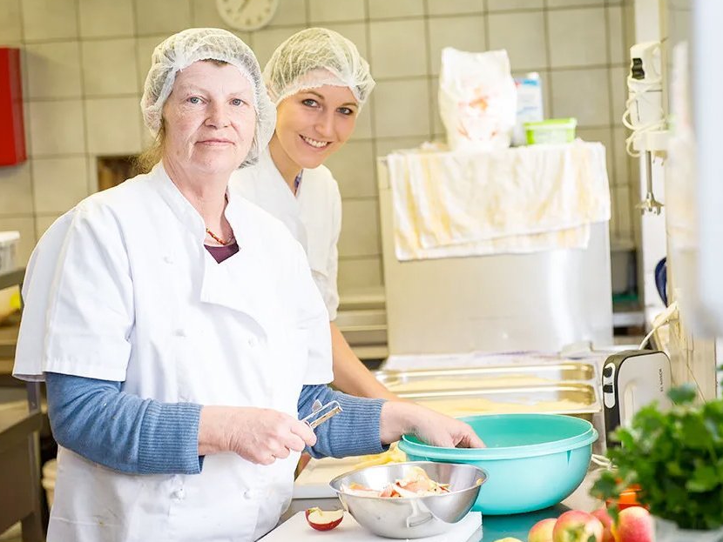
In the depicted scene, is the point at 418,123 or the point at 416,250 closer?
the point at 416,250

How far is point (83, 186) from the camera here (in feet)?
14.2

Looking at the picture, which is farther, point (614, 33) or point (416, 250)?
point (614, 33)

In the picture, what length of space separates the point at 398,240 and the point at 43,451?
1.84 m

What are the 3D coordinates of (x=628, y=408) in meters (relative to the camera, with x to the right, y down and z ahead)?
(0.48, 0.25, 1.87)

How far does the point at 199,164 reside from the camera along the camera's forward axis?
170 centimetres

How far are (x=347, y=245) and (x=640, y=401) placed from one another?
245 centimetres

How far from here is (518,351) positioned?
313 cm

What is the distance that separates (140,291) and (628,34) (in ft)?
8.70

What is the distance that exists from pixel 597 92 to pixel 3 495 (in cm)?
260

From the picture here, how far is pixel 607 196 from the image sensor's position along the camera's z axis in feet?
10.1

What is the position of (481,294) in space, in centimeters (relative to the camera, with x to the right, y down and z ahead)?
(36, 7, 314)

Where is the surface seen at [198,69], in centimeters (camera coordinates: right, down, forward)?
(-27, -34, 175)

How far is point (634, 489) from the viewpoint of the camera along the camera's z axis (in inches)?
42.6

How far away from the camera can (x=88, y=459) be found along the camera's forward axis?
1.64 metres

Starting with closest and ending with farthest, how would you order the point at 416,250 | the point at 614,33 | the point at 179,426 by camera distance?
the point at 179,426
the point at 416,250
the point at 614,33

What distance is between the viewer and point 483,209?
10.0 feet

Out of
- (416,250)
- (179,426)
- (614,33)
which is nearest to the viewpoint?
(179,426)

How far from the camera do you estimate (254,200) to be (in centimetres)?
241

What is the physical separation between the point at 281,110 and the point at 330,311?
0.56m

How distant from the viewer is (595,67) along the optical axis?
407 centimetres

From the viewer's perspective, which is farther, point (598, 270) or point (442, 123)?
point (442, 123)

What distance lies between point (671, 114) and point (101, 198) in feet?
3.37
